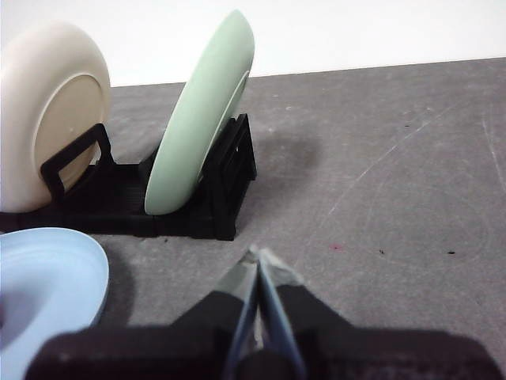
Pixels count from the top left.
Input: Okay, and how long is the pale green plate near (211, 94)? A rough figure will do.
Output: around 18 cm
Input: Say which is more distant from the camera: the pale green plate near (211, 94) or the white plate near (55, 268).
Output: the white plate
